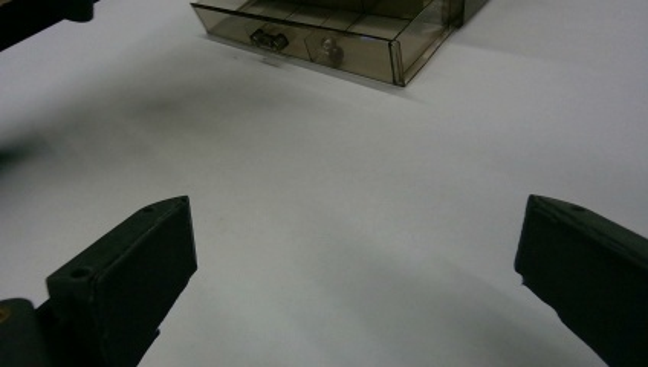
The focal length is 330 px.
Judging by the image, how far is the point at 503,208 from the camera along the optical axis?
0.449ft

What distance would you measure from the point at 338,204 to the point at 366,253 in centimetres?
3.0

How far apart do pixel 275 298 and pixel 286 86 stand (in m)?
0.152

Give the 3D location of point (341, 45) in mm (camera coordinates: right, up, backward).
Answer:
(11, 87, -208)

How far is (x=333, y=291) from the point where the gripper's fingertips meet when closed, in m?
0.043

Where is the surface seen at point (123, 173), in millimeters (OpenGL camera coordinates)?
(-133, 6, -219)

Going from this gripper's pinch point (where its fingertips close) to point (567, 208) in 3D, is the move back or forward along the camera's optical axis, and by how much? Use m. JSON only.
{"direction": "back", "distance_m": 0.037}

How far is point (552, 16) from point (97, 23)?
53.0 cm

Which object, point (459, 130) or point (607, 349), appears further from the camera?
point (459, 130)

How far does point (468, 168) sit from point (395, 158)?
0.115ft

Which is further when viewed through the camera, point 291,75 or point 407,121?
point 291,75

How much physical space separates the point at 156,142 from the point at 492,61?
22.4cm

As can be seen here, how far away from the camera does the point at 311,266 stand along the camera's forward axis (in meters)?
0.143

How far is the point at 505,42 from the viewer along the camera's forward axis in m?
0.205

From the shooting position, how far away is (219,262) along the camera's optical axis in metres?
0.156

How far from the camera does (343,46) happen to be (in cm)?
20.8

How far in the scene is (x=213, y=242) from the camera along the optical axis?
16.4 cm

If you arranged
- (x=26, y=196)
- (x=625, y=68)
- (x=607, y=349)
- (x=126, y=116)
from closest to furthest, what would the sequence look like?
(x=607, y=349), (x=625, y=68), (x=26, y=196), (x=126, y=116)

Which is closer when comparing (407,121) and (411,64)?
(407,121)

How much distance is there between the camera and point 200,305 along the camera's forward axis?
0.473 ft

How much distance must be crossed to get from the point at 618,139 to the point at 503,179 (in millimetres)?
52

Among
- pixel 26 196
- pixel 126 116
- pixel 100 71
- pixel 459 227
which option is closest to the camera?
pixel 459 227

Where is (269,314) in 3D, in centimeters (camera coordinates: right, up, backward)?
(-2.2, -5.3, -13.4)

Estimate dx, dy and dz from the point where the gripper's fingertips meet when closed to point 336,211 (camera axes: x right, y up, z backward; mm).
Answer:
(-2, -7, -45)

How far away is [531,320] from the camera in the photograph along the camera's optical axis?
110mm

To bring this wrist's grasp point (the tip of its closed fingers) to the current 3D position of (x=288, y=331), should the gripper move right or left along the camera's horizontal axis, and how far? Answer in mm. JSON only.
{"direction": "left", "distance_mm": 22}

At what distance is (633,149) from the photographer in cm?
13.9
